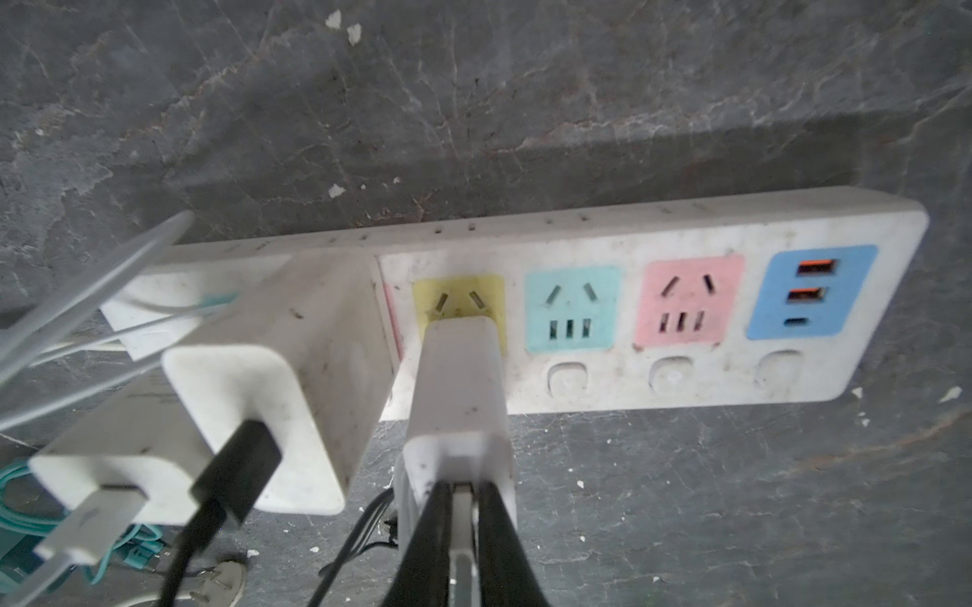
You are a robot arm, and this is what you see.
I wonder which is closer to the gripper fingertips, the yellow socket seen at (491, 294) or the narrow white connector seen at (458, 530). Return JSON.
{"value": "narrow white connector"}
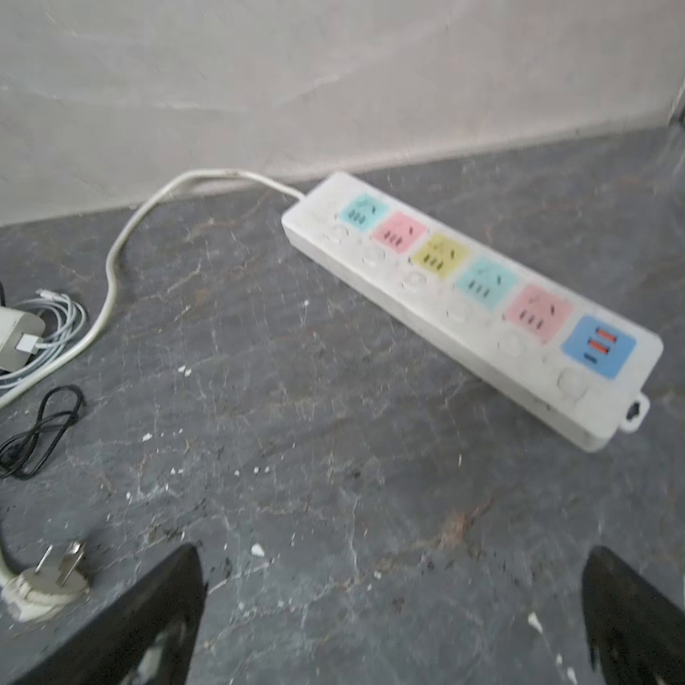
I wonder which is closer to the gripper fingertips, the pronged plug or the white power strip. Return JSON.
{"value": "white power strip"}
